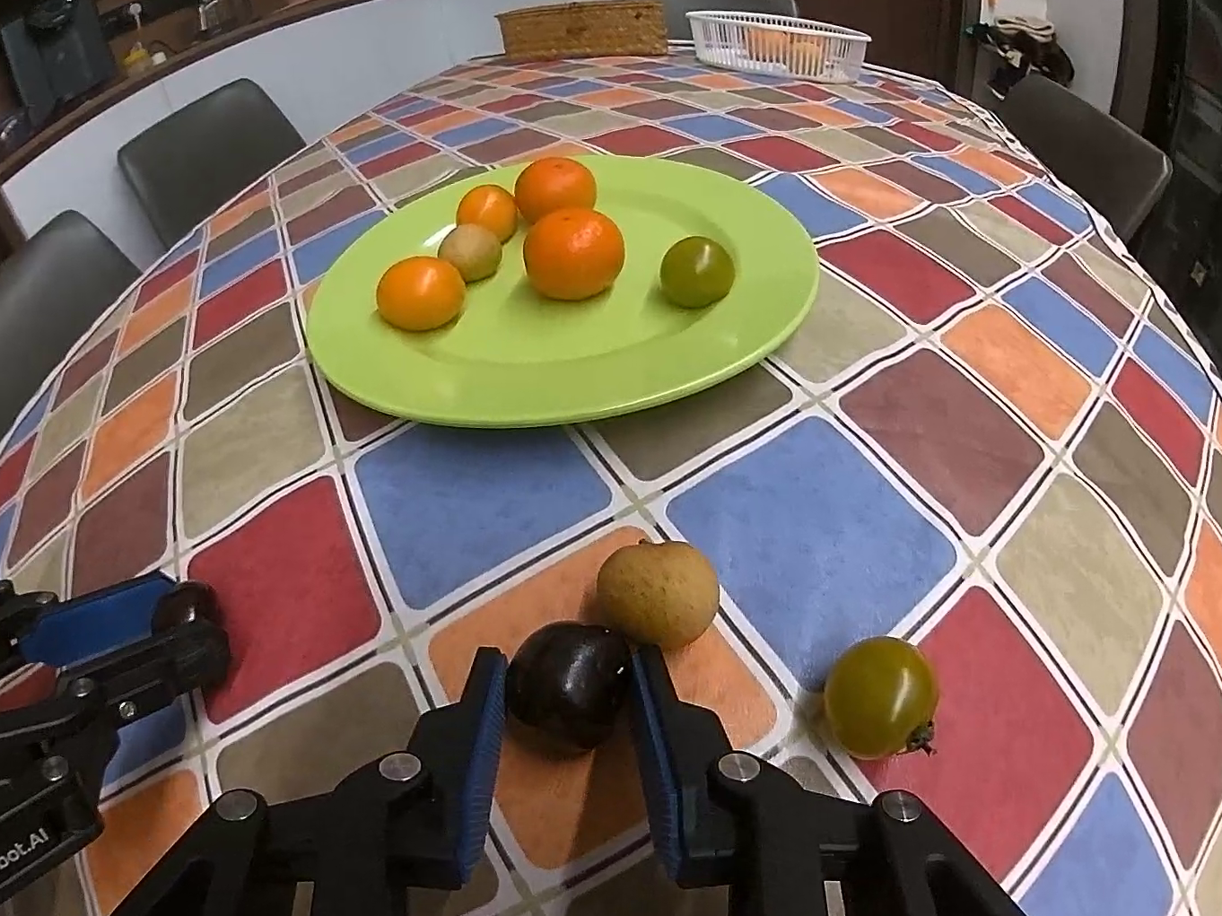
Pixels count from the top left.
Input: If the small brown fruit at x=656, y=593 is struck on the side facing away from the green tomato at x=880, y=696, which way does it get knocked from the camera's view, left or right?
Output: right
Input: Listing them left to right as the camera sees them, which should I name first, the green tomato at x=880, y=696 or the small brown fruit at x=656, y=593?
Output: the small brown fruit
